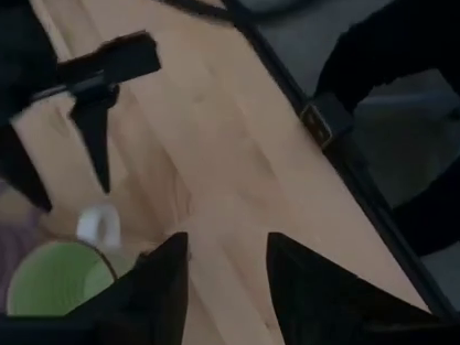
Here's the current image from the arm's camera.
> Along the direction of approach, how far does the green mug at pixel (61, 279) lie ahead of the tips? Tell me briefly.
0.129 m from the fingertips.
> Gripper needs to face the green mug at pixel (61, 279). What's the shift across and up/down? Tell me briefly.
Shift it 0.114 m to the left and 0.097 m down.
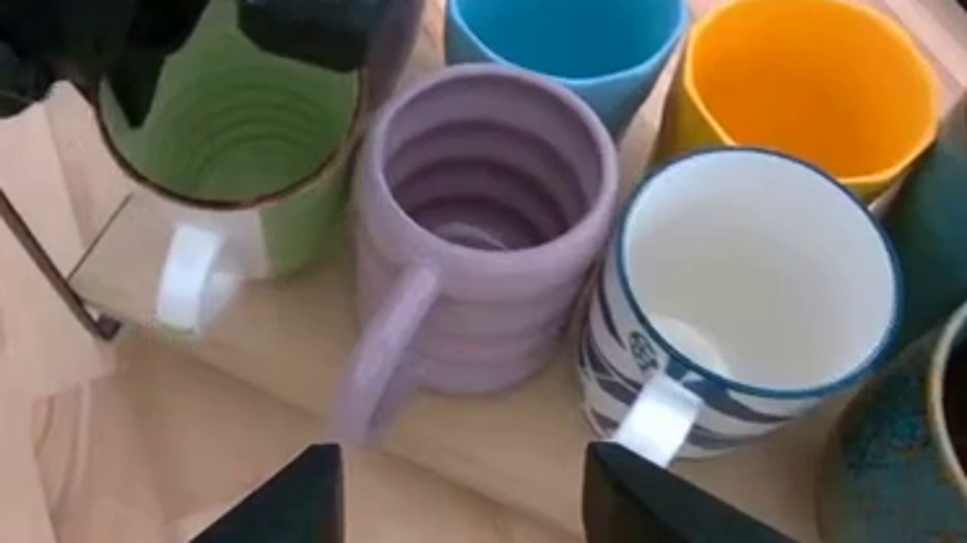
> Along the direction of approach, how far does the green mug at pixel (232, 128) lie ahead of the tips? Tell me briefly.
0.229 m from the fingertips.
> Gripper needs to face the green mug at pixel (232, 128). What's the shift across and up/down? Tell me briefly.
Shift it 0.073 m to the left and 0.016 m up.
